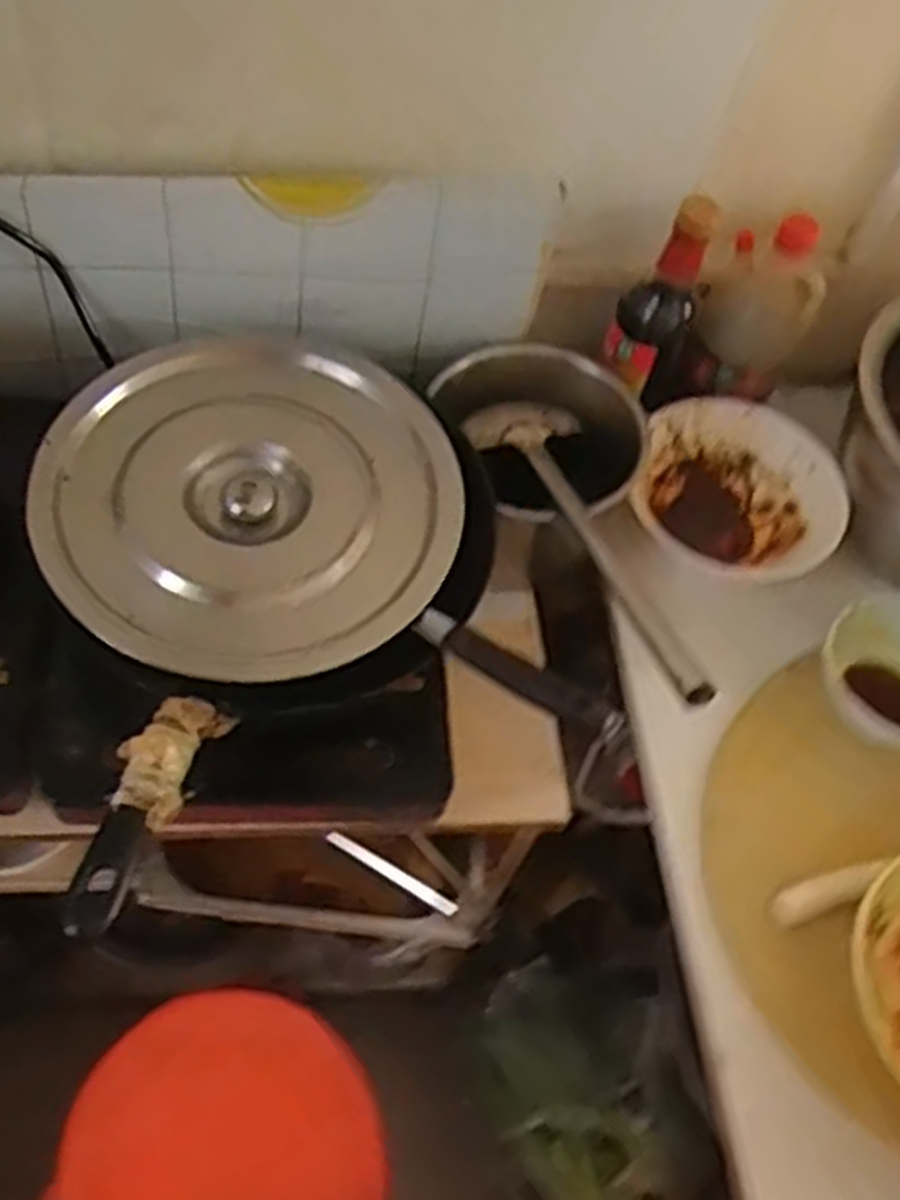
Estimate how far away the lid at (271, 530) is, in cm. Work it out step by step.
Edges: (27, 508), (465, 508)
Physical size ≈ 30.6 cm
Size in the image = 465 − 27 = 438 px
Focal length ≈ 1070 px
Distance = focal length × physical size ÷ size in the image = 1070 × 30.6 ÷ 438 = 74.8 cm
